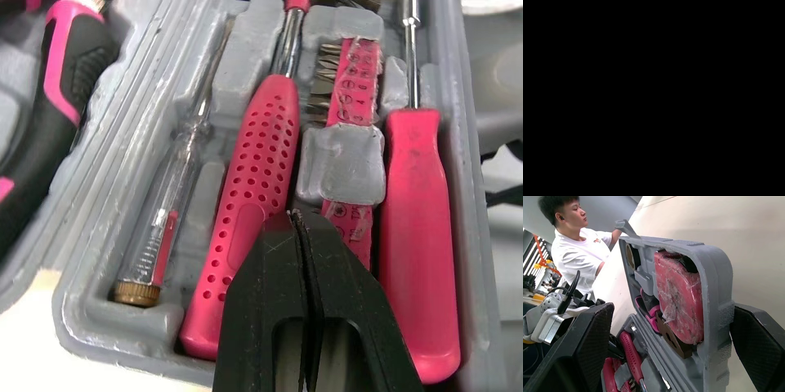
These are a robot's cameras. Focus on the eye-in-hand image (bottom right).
Between the white shirt at pixel (580, 249) and the tape measure at pixel (681, 298), the more distant from the lens is the white shirt.
Between the surface at (723, 350) and the surface at (636, 376), the more distant from the lens is the surface at (636, 376).
Between the surface at (699, 202) and the surface at (650, 283), the more distant from the lens is the surface at (699, 202).
